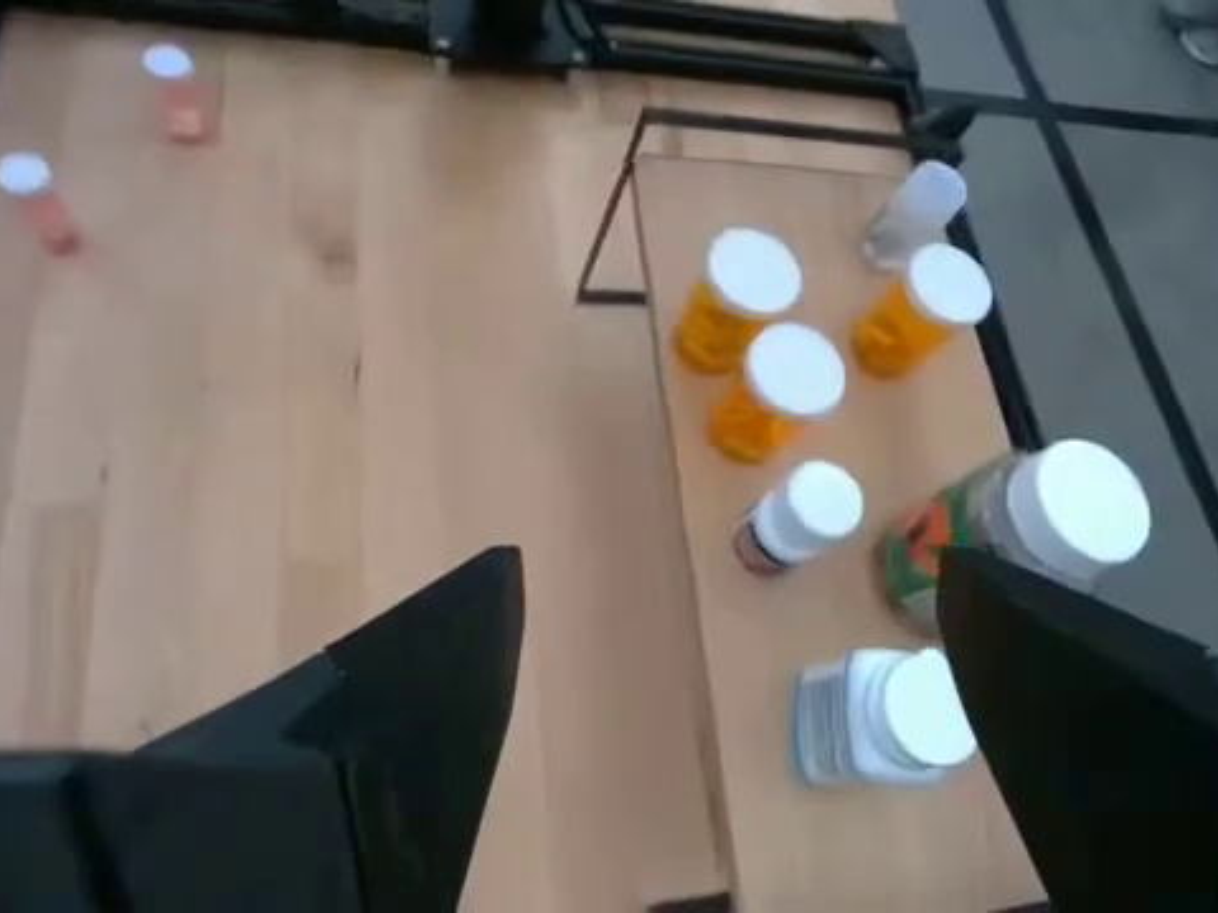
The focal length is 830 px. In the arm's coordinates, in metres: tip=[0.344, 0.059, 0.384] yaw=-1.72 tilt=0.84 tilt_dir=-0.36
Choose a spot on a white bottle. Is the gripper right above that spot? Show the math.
White bottle: pixel (884, 718)
Going straight down, the gripper lands at: (499, 799)
Error right in the picture ~ 0.124 m
Error up in the picture ~ 0.017 m
Picture right, in the arm's axes = (cos(yaw), sin(yaw)) = (cos(-1.72), sin(-1.72)) = (-0.149, -0.989)
Picture up, in the arm's axes = (-sin(yaw), cos(yaw)) = (0.989, -0.149)
Move = error right * picture right + error up * picture up = 0.124 * (-0.149, -0.989) + 0.017 * (0.989, -0.149) = (-0.002, -0.125) m
Goal = tip + move = (0.344, 0.059) + (-0.002, -0.125) = (0.342, -0.066) m
Length of the move = sqrt((-0.002)**2 + (-0.125)**2) = 0.125 m
Lined up (within 0.02 m)? 0.125 >= 0.02, so no
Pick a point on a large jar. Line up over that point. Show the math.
Large jar: pixel (1046, 518)
Going straight down, the gripper lands at: (499, 799)
Error right in the picture ~ 0.179 m
Error up in the picture ~ 0.086 m
Picture right, in the arm's axes = (cos(yaw), sin(yaw)) = (cos(-1.72), sin(-1.72)) = (-0.149, -0.989)
Picture up, in the arm's axes = (-sin(yaw), cos(yaw)) = (0.989, -0.149)
Move = error right * picture right + error up * picture up = 0.179 * (-0.149, -0.989) + 0.086 * (0.989, -0.149) = (0.058, -0.190) m
Goal = tip + move = (0.344, 0.059) + (0.058, -0.190) = (0.402, -0.131) m
Length of the move = sqrt(0.058**2 + (-0.190)**2) = 0.199 m
Lined up to begin with (within 0.02 m)? 0.199 >= 0.02, so no
